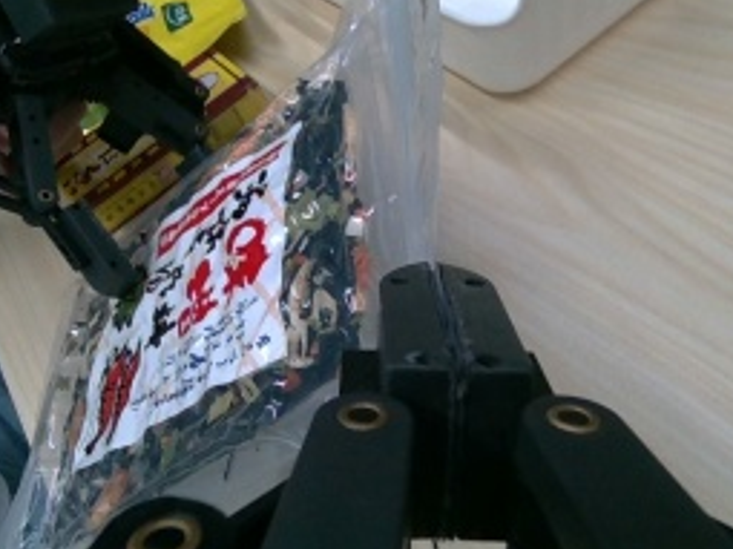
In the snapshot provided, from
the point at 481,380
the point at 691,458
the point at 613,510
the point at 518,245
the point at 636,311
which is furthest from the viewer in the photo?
the point at 518,245

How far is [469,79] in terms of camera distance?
31.1 cm

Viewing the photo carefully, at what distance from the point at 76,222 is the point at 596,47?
25.4cm

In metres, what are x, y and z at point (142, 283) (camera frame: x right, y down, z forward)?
(-0.089, 0.003, 0.249)

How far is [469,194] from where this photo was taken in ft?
0.93

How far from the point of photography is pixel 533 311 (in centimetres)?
24.3

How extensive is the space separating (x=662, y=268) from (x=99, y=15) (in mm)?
238

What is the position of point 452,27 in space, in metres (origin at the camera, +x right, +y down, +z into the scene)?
(0.039, -0.112, 0.281)

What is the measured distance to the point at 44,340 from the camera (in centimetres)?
32.0

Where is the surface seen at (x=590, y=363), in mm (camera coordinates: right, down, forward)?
(81, 32, 225)

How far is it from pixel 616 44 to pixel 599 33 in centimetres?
1.0

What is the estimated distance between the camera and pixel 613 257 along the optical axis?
244 mm

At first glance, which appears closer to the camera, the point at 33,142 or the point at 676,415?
the point at 676,415

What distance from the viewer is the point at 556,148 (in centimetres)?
28.2

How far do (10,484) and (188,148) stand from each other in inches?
11.98

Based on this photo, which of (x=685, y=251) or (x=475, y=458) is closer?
(x=475, y=458)

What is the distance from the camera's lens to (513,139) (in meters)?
0.29

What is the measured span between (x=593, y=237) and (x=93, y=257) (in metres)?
0.20

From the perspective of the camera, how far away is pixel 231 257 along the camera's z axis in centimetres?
20.0

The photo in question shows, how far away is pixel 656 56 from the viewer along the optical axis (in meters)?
0.29

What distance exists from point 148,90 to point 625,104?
21.8 cm

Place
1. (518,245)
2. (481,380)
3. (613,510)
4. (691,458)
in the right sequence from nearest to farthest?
(613,510), (481,380), (691,458), (518,245)
